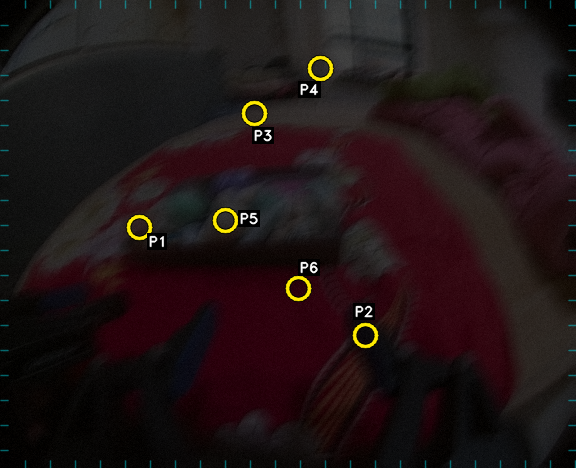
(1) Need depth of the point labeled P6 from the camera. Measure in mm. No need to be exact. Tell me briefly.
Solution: The point labeled P6 sits 233 mm from the camera.
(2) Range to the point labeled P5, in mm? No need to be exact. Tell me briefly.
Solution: Looking through the camera, the point labeled P5 is about 232 mm away.
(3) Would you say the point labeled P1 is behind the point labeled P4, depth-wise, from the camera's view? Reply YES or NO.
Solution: NO
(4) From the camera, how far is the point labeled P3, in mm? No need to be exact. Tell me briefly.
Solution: The estimated depth of the point labeled P3 from the camera is 1215 mm.
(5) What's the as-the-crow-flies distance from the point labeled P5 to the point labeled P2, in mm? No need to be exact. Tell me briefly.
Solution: Going straight from the point labeled P5 to the point labeled P2 covers 188 mm.
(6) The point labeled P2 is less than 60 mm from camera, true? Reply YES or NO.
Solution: NO
